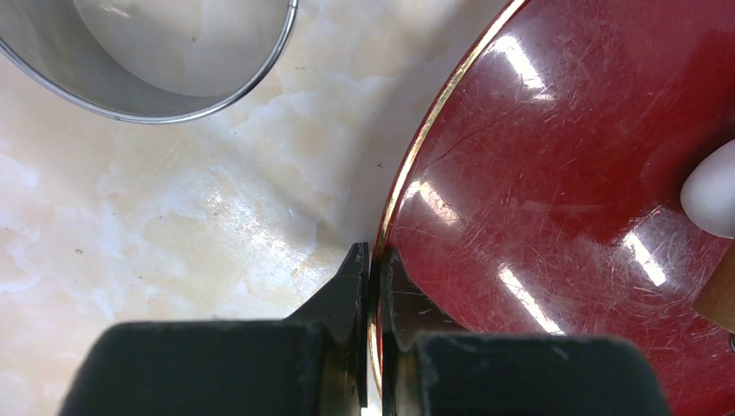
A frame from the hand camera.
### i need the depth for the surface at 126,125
12.3 cm

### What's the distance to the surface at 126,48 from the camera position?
11.4 cm

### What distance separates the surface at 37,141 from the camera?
12.2 cm

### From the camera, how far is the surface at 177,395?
3.0 cm

